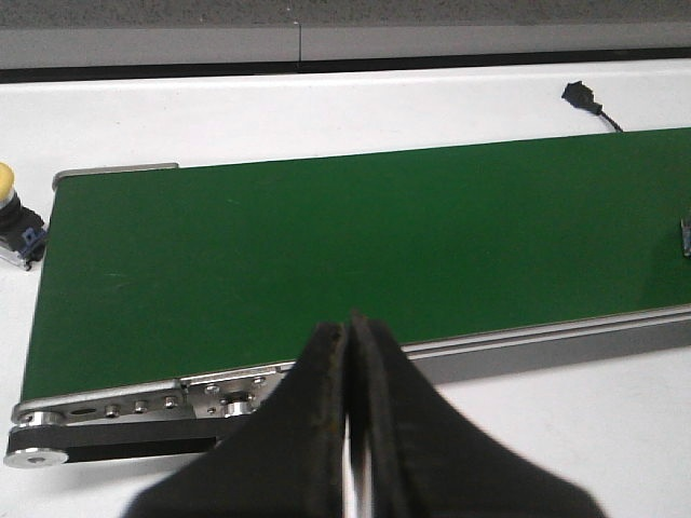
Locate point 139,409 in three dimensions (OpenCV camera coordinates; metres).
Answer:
(-0.106, 0.089, 0.274)

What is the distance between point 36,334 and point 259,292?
119 millimetres

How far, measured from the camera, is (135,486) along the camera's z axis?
307 mm

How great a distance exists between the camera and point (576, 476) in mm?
328

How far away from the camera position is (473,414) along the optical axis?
0.35m

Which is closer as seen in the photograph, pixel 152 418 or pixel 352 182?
pixel 152 418

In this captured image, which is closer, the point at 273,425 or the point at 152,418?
the point at 273,425

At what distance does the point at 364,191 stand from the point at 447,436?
11.68 inches

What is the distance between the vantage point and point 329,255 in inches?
12.94

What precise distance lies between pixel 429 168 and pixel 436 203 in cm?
3.2

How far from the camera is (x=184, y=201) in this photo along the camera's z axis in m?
0.34

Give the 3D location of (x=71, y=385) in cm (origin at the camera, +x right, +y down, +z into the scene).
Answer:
(-13.8, 7.6, 26.8)

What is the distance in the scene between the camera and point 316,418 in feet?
0.24

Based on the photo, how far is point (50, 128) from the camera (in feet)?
1.52

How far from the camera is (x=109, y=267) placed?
312 mm

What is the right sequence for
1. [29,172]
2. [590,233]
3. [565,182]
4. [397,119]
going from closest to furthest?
[590,233] → [565,182] → [29,172] → [397,119]

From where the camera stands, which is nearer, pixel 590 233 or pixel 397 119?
pixel 590 233

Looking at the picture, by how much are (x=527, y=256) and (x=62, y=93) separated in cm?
43.0

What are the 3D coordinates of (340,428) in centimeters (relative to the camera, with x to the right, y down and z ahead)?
(-0.1, 2.9, 7.8)

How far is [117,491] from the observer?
11.97 inches

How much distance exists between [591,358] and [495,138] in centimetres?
22.3

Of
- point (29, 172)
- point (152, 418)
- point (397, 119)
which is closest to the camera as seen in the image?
point (152, 418)
